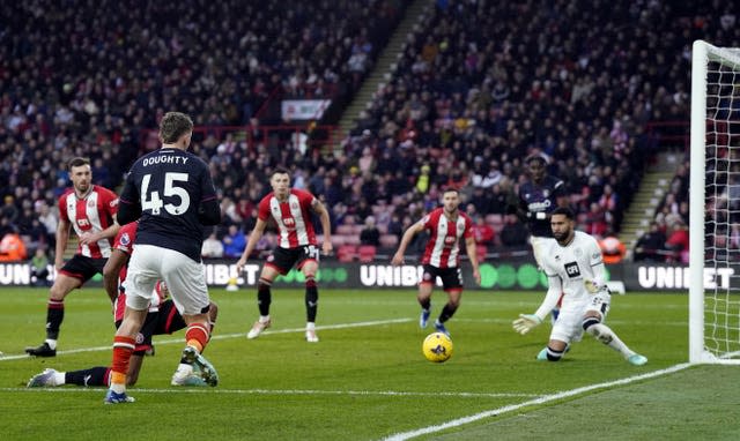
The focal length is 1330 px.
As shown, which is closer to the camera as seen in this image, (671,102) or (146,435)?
(146,435)

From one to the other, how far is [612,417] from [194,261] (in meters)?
3.27

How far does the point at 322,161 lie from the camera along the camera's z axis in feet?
125

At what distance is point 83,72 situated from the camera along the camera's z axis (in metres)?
45.3

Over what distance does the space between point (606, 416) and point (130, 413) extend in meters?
3.32

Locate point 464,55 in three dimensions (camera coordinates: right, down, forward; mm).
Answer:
(2854, -4991, 40344)

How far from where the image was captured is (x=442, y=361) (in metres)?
13.7

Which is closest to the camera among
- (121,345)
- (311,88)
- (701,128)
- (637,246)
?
(121,345)

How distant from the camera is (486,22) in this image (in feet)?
134

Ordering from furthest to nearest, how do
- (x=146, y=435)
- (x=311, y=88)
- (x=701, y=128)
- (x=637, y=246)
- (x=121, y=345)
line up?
(x=311, y=88), (x=637, y=246), (x=701, y=128), (x=121, y=345), (x=146, y=435)

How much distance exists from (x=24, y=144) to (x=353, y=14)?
11.8m

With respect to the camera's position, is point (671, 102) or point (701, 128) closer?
point (701, 128)

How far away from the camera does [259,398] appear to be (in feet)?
33.9

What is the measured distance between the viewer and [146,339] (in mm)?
11227

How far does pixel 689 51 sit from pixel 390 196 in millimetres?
9244

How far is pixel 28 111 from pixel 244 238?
12.1 metres

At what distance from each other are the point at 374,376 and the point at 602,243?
20333mm

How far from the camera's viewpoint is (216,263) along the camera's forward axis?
33.9 metres

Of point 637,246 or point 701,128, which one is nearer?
point 701,128

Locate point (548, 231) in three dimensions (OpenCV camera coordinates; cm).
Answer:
(251, 15, 1870)

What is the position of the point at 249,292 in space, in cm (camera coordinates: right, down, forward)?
(-284, 170, 3131)

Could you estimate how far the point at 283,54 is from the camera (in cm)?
4431

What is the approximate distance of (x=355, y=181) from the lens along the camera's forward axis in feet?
121
